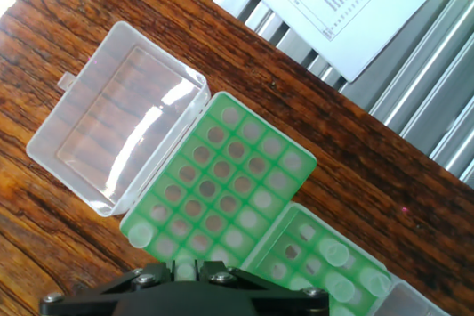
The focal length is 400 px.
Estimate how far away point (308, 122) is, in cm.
41.4
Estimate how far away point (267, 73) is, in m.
0.41
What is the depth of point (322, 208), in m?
0.42
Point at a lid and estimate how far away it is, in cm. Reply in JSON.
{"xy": [131, 105], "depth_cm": 40.9}
